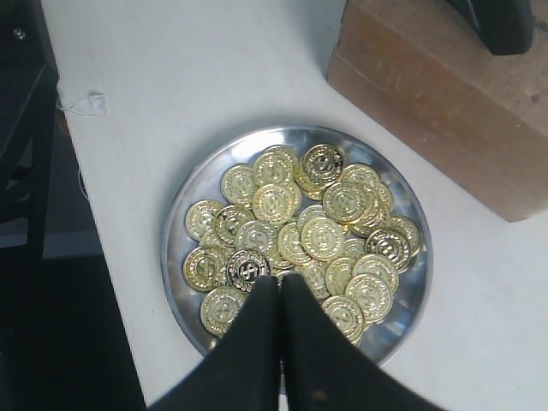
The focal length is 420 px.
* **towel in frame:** no
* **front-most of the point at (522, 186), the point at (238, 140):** the point at (522, 186)
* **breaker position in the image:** breaker not visible
